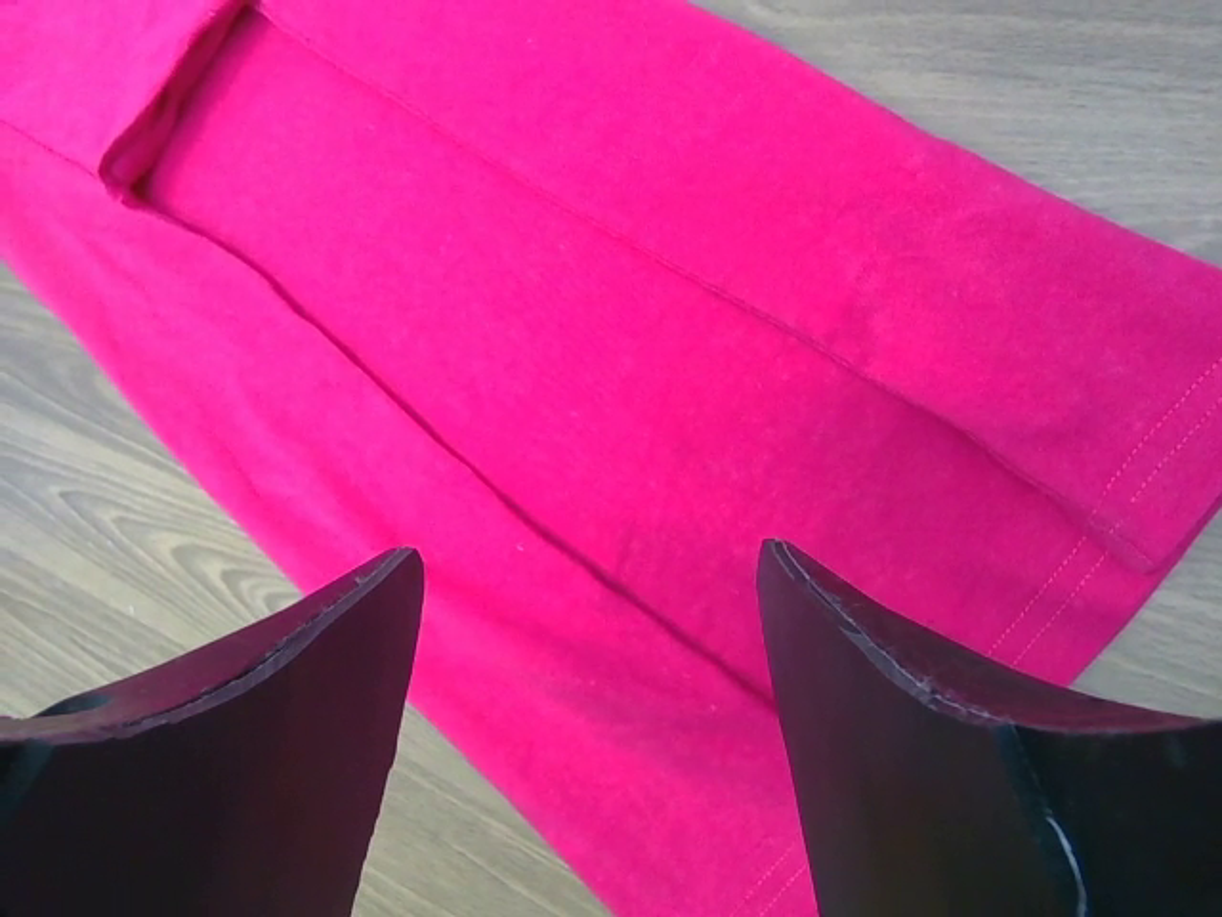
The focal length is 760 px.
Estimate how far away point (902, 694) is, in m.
0.076
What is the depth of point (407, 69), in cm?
30.0
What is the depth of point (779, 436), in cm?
24.3
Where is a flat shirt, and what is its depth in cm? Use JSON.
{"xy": [629, 287], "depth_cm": 26.5}
